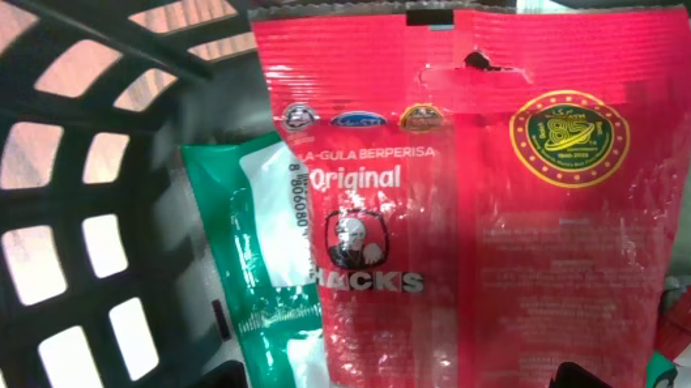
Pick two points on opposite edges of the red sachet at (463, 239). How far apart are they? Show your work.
Real size ≈ 9.5 cm
Endpoints: (312, 240), (672, 238)
Apparent size = sqrt((672 - 312)^2 + (240 - 238)^2) = 360 px
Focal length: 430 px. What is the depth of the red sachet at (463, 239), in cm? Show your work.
Distance = focal length * real size / apparent size = 430 * 9.5 / 360 = 11.3 cm
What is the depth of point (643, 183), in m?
0.107
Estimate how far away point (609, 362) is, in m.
0.116
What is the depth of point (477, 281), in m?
0.112
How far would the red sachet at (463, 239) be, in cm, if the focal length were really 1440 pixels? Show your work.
Distance = focal length * real size / apparent size = 1440 * 9.5 / 360 = 38.0 cm
